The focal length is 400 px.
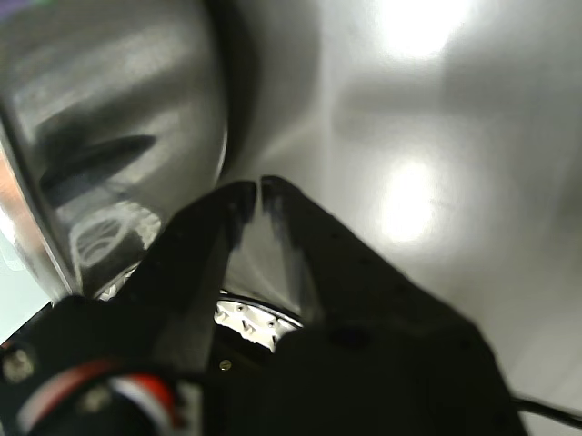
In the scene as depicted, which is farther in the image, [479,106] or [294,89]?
[294,89]

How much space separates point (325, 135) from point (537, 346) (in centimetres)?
13.0

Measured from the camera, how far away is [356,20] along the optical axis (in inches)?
4.29

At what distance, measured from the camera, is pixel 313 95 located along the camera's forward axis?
5.42 inches

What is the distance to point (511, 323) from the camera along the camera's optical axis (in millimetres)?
136

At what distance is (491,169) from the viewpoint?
110mm

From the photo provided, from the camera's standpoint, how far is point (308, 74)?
0.13 metres

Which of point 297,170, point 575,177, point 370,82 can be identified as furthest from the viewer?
point 297,170

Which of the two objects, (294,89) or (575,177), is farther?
(294,89)

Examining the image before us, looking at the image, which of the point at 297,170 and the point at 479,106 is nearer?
the point at 479,106

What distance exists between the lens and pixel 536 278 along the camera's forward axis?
11.8 cm

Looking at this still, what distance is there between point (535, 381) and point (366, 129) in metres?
0.15

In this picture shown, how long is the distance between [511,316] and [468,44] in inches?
4.26

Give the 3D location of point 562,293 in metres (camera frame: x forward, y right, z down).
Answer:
(0.113, 0.106, 0.028)

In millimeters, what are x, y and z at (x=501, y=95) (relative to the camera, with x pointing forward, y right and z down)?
(95, 64, -37)

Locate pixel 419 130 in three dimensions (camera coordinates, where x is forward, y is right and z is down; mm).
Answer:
(120, 45, -30)

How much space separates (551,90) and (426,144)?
5.0 cm

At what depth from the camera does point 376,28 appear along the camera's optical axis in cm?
10.7

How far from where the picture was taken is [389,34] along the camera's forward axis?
4.16 inches

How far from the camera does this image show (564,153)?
9.0 centimetres

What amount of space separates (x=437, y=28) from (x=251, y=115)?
0.09m

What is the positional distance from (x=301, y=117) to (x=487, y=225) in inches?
3.17

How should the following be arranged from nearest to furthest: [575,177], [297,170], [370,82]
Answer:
[575,177] < [370,82] < [297,170]
